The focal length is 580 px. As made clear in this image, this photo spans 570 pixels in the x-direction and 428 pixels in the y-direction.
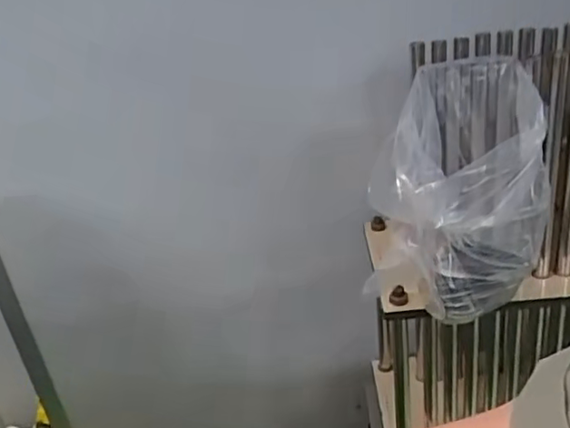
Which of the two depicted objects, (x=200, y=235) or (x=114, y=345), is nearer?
(x=200, y=235)

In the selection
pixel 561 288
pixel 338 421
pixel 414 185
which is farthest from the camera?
pixel 338 421

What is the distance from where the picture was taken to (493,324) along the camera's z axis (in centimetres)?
83.2

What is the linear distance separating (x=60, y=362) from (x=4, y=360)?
276mm

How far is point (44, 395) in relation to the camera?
117.6 centimetres

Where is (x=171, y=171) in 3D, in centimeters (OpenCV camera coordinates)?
(-15.6, -5.8, 80.0)

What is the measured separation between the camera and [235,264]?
3.457ft

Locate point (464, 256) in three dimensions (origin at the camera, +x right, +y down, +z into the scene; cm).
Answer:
(20.7, 4.9, 67.6)

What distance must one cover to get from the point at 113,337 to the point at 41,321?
13.4 cm

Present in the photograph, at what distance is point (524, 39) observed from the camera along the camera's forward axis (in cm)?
75.5

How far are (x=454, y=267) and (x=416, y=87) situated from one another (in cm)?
21.7

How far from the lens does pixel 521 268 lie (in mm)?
684

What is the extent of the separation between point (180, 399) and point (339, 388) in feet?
1.103

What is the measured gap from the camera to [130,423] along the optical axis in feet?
4.047

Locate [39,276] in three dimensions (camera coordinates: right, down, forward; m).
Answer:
(-0.432, 0.109, 1.028)

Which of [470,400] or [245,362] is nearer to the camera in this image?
[470,400]

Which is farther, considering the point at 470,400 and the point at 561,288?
the point at 470,400

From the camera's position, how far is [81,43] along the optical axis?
570 mm

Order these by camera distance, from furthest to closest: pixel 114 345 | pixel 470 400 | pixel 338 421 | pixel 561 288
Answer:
pixel 338 421 → pixel 114 345 → pixel 470 400 → pixel 561 288

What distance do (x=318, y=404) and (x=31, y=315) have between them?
2.005 feet

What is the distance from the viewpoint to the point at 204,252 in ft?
3.325

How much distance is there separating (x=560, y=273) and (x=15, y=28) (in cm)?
77.2

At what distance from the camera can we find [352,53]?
70.7 centimetres
